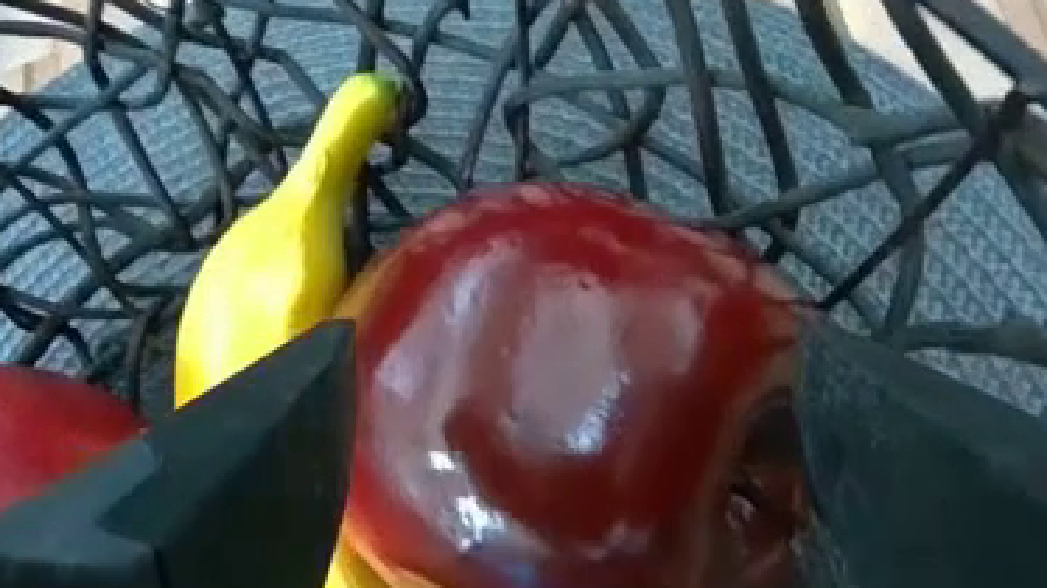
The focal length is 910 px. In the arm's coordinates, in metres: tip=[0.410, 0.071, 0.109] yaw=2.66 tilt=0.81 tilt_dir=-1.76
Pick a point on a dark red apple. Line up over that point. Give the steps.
Dark red apple: pixel (575, 424)
Where the gripper would land: (600, 380)
Error right in the picture: about -0.004 m
Error up in the picture: about -0.005 m
Picture right, in the arm's axes = (cos(yaw), sin(yaw)) = (cos(2.66), sin(2.66)) = (-0.886, 0.463)
Picture up, in the arm's axes = (-sin(yaw), cos(yaw)) = (-0.463, -0.886)
Move = error right * picture right + error up * picture up = -0.004 * (-0.886, 0.463) + (-0.005) * (-0.463, -0.886) = (0.006, 0.003) m
Goal = tip + move = (0.410, 0.071) + (0.006, 0.003) = (0.416, 0.074) m
Length of the move = sqrt(0.006^2 + 0.003^2) = 0.007 m
Lined up before the move (within 0.02 m)? 0.007 < 0.02, so yes
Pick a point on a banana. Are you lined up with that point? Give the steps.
Banana: pixel (278, 261)
Where the gripper would land: (600, 380)
Error right in the picture: about -0.053 m
Error up in the picture: about 0.024 m
Picture right, in the arm's axes = (cos(yaw), sin(yaw)) = (cos(2.66), sin(2.66)) = (-0.886, 0.463)
Picture up, in the arm's axes = (-sin(yaw), cos(yaw)) = (-0.463, -0.886)
Move = error right * picture right + error up * picture up = -0.053 * (-0.886, 0.463) + 0.024 * (-0.463, -0.886) = (0.036, -0.046) m
Goal = tip + move = (0.410, 0.071) + (0.036, -0.046) = (0.446, 0.025) m
Length of the move = sqrt(0.036^2 + (-0.046)^2) = 0.058 m
Lined up (within 0.02 m)? 0.058 >= 0.02, so no
